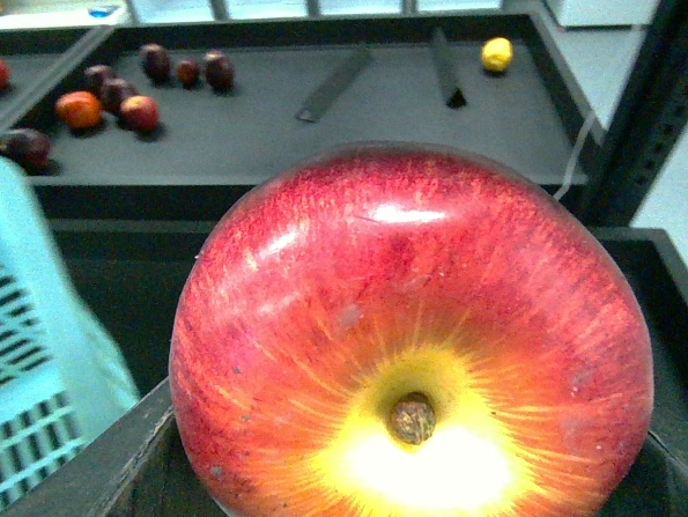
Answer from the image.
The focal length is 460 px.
the red apple at (412, 347) depth value = 0.060m.
the spot at (554, 201) depth value = 0.065m.
the spot at (623, 105) depth value = 0.573m.
the spot at (525, 76) depth value = 1.065m.
the spot at (587, 466) depth value = 0.061m.
